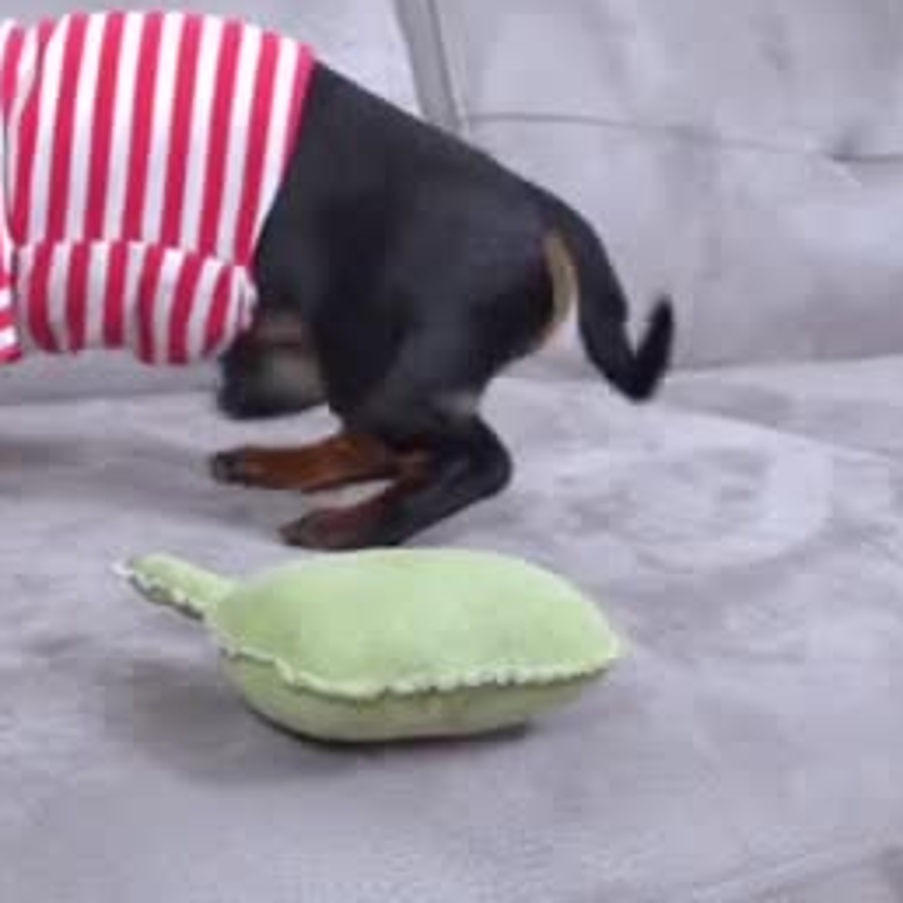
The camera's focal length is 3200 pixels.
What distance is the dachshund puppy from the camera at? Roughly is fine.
1.3 m

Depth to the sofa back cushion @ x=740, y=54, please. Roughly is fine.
1.7 m

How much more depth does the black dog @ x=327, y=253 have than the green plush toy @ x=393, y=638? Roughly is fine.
0.3 m

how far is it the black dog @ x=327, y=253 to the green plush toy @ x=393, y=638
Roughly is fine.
0.3 m

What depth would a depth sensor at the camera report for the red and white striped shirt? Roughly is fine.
1.3 m

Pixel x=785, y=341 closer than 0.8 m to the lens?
no

